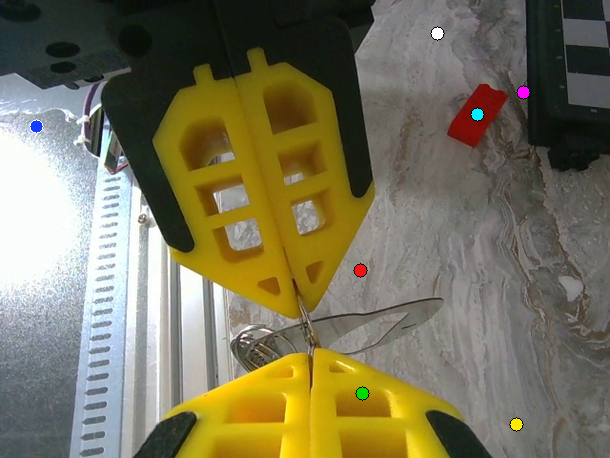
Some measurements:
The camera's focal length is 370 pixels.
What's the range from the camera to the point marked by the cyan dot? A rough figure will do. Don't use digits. Thirty-seven centimetres.
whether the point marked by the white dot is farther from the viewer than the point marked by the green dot Yes.
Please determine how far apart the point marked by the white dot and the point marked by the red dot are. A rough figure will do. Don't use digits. Thirty-two centimetres.
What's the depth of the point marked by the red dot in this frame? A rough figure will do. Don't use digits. Thirty-three centimetres.
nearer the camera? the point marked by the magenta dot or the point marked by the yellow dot The point marked by the yellow dot.
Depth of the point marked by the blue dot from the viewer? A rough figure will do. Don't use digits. Forty-three centimetres.
